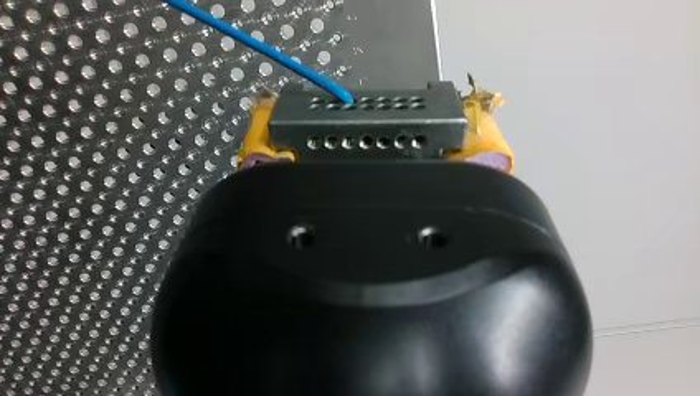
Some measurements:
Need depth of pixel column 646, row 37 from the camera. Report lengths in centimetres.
32.3 centimetres
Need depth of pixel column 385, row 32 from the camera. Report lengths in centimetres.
31.9 centimetres
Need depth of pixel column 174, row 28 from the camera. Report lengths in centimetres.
32.4 centimetres
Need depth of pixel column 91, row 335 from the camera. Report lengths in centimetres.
45.9 centimetres
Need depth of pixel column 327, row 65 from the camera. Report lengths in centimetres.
33.1 centimetres
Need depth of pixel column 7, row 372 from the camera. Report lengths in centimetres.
48.8 centimetres
